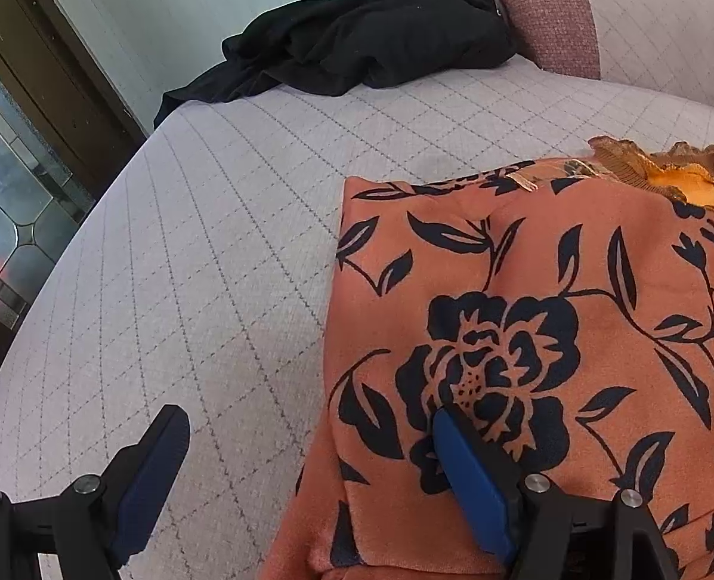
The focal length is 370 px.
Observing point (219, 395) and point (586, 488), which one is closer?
point (586, 488)

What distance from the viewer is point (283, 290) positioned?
0.193 meters

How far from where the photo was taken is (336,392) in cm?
12.1

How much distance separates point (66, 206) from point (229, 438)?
75.9 centimetres

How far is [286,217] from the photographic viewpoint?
23.3 centimetres

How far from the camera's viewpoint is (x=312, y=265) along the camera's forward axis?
19.9 centimetres

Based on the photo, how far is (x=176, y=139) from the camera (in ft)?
1.239

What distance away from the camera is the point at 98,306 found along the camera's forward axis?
234 millimetres

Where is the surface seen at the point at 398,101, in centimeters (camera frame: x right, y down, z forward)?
(4.0, -16.6, 29.3)

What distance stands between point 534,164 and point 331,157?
15.1cm

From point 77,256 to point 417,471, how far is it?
0.378 metres

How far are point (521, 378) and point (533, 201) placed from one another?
3.00 inches

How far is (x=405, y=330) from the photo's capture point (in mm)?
126

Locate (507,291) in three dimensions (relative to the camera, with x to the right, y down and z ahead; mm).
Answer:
(55, 0, 125)

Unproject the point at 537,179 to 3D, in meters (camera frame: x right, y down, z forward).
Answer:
(0.096, -0.058, 0.171)

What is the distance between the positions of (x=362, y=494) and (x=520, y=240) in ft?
0.355

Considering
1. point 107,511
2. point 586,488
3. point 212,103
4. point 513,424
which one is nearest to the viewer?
point 107,511

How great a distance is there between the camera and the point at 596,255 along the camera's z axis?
0.117 metres

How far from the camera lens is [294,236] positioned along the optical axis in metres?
0.218

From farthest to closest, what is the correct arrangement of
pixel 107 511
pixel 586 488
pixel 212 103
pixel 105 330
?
pixel 212 103
pixel 105 330
pixel 586 488
pixel 107 511

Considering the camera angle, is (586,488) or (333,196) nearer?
(586,488)

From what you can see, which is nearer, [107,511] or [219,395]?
[107,511]

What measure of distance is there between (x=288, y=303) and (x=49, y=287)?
0.304 meters
